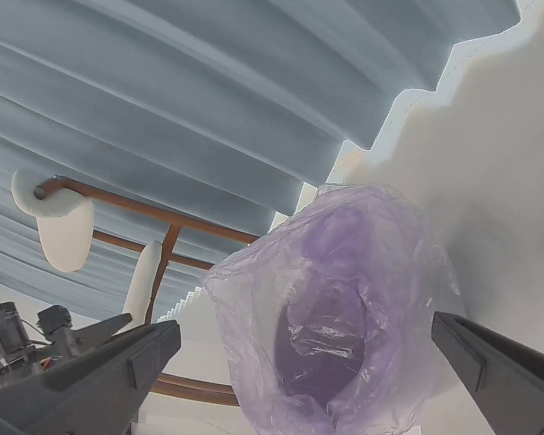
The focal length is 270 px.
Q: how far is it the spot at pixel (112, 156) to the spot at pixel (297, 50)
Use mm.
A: 655 mm
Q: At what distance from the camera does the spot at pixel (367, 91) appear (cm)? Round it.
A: 60 cm
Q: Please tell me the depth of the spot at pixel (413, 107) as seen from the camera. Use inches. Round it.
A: 24 in
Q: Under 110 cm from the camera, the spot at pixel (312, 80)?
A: Yes
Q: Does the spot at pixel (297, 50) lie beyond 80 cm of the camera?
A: No
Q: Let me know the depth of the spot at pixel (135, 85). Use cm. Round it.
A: 56 cm
